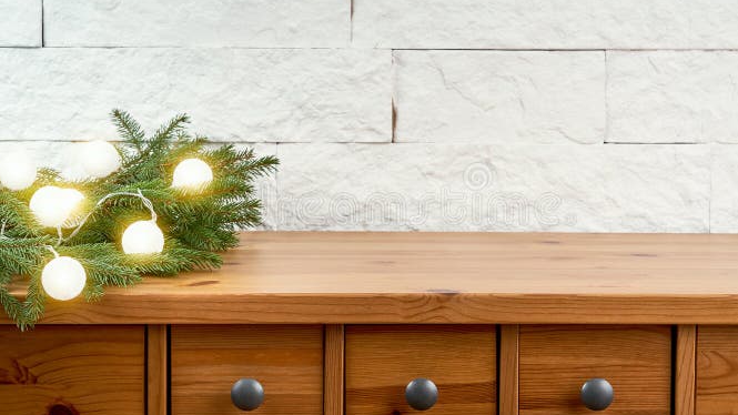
Give your best guess for how wide the white globe light bulb at (x=54, y=204) is. Tell me briefly.
The white globe light bulb at (x=54, y=204) measures 0.050m across.
distance from camera to the drawer front at (x=430, y=362)? Use a full sentence.
The picture puts the drawer front at (x=430, y=362) at a depth of 0.982m.
How far away does the drawer at (x=254, y=362) sit from the point where this was shot? Tell me briefly.
The depth of the drawer at (x=254, y=362) is 0.983m.
Distance, the white globe light bulb at (x=54, y=204) to the drawer front at (x=430, y=362)? Use a full sentence.
From the white globe light bulb at (x=54, y=204) to the drawer front at (x=430, y=362) it is 0.381m.
